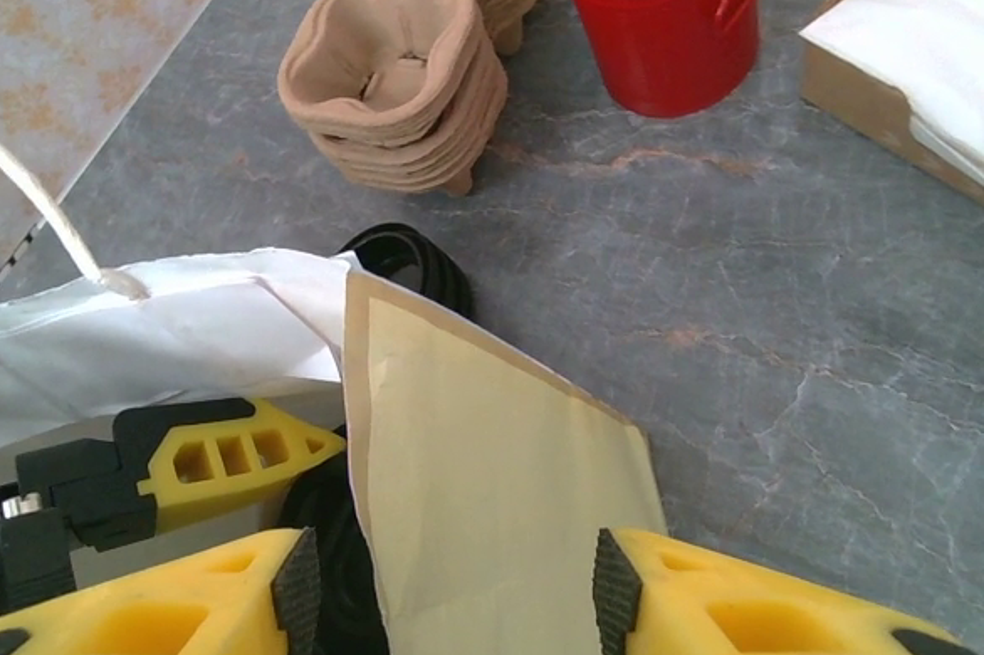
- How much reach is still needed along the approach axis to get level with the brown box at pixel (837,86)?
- 26.4 cm
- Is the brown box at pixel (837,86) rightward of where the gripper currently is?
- yes
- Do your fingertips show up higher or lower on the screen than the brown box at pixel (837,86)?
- lower
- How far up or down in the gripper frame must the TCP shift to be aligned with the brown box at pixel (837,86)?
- 3.3 cm up
